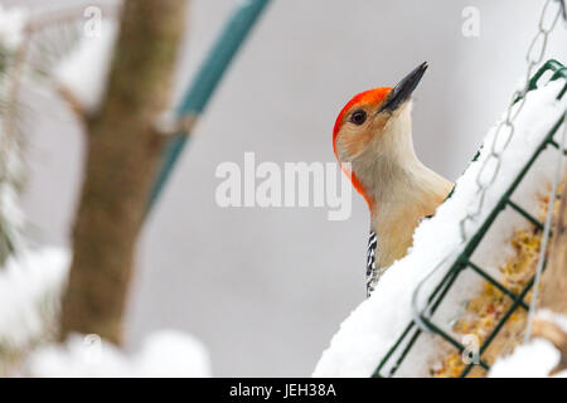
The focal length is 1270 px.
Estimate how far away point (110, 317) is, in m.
0.362
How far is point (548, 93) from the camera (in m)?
0.419
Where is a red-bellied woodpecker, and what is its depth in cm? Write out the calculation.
Position in the image: (388, 169)
Endpoints: (371, 290), (378, 88)
Span in the image = sqrt((378 - 371)**2 + (290 - 88)**2) = 202 px
Physical span ~ 8.4 cm
Distance = focal length * physical span / span in the image = 1270 * 8.4 / 202 = 52.8 cm
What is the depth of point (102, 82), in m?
0.379
